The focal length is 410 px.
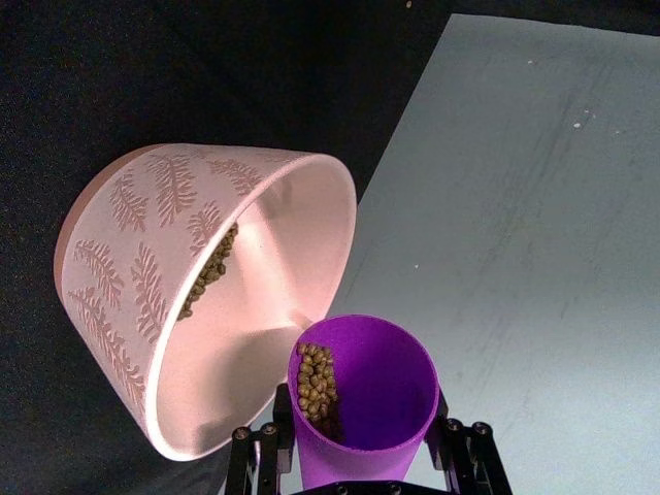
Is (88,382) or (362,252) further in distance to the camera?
(362,252)

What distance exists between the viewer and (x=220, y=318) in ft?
0.76

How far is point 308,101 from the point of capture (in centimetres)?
27.3

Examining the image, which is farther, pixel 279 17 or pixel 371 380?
pixel 279 17

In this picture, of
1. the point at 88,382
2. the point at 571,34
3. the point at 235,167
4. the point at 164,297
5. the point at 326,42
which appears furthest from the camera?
the point at 571,34

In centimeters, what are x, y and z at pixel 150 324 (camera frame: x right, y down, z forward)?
(-5.3, 2.2, 11.9)

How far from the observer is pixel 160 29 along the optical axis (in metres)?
0.15

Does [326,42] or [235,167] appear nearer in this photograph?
[235,167]

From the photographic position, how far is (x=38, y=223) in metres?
0.15

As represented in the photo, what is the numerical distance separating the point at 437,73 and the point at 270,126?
2.046 ft

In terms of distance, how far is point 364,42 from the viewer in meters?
0.30

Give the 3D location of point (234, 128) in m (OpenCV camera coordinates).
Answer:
(-0.051, -0.065, 0.220)

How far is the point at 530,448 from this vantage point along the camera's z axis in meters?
0.61

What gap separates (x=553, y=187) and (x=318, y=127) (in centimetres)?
53.0

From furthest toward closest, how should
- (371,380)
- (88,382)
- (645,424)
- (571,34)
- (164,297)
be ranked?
(571,34), (645,424), (88,382), (371,380), (164,297)

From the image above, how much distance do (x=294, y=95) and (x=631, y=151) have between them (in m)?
0.64

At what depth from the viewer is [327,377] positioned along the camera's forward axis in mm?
163

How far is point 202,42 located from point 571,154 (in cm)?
67.5

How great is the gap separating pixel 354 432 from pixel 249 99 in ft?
0.58

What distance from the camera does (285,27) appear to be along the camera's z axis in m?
0.22

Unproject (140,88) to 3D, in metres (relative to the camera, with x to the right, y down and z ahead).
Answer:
(-0.075, -0.063, 0.159)

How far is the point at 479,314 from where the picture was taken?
666 millimetres
